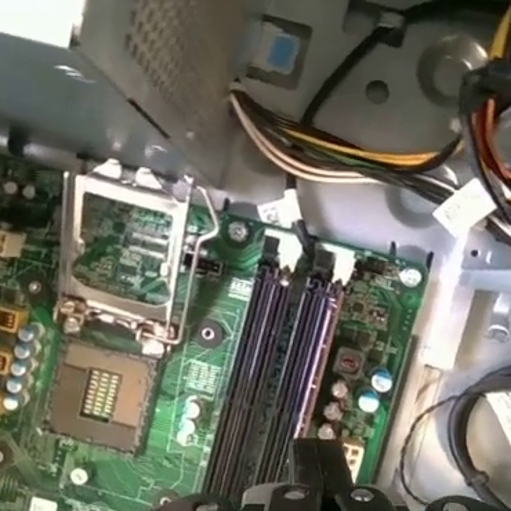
width of the square processor socket at (101, 397): 4.1 centimetres.
distance camera to the square processor socket at (101, 397): 22.9 centimetres.
